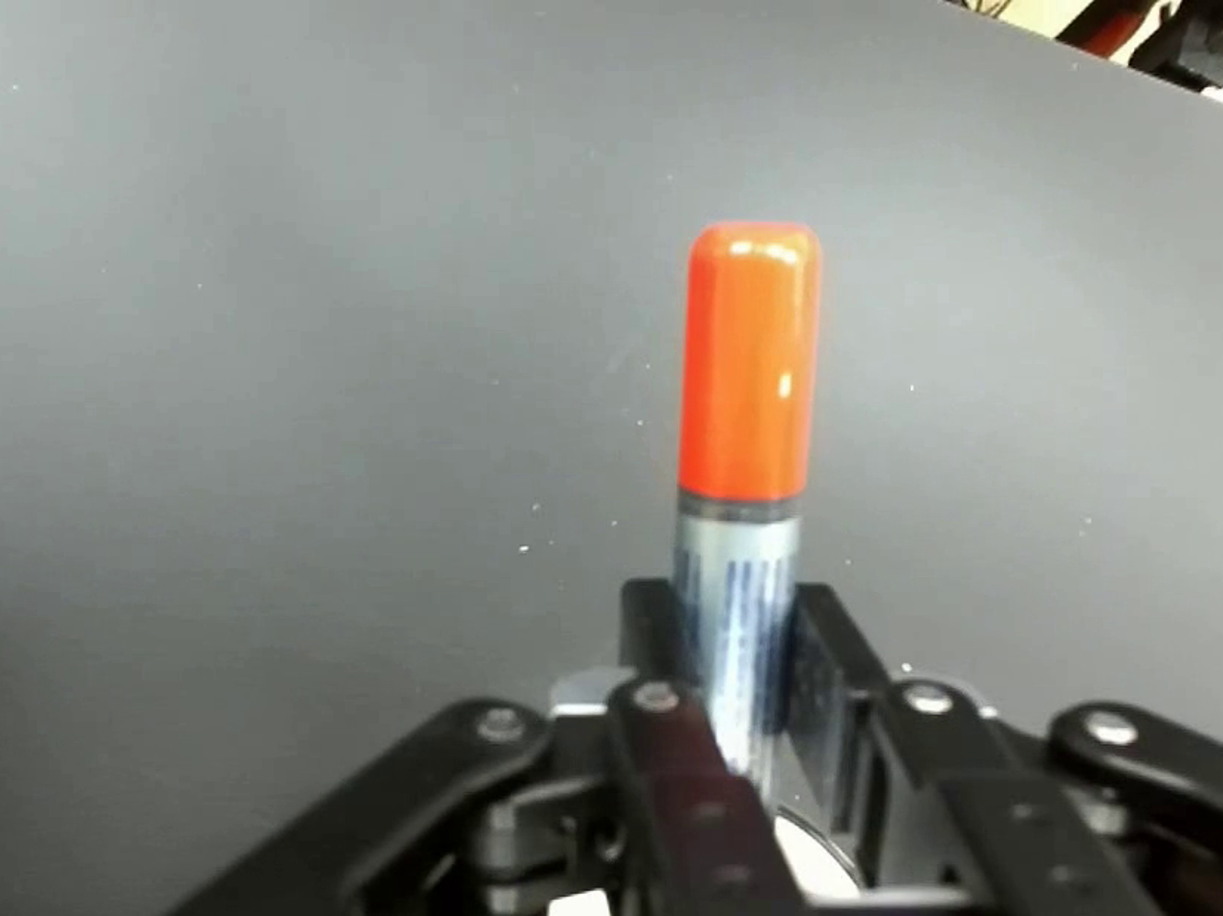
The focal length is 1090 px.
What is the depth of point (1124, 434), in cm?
34.1
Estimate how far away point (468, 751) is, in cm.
11.6
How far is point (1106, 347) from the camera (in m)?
0.344
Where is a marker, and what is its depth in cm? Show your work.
Location: (754, 256)
Edge pixels: (679, 501), (797, 509)
Apparent size = √((797 − 679)² + (509 − 501)²) = 118 px
Actual size ≈ 1.7 cm
Depth = focal length × actual size ÷ apparent size = 1090 × 1.7 ÷ 118 = 15.7 cm
